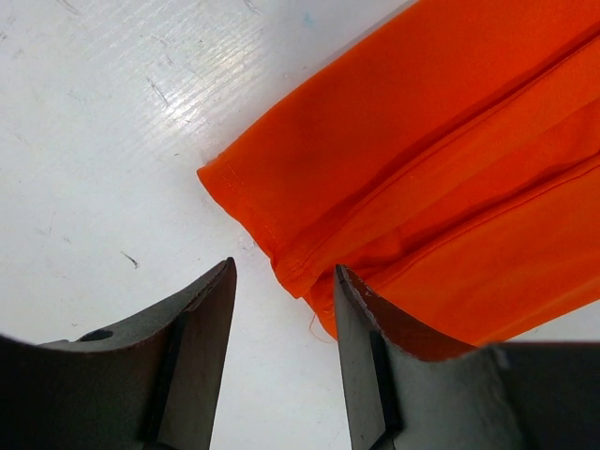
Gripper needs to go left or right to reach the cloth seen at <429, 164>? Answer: Right.
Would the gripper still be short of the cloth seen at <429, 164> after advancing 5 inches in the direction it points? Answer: No.
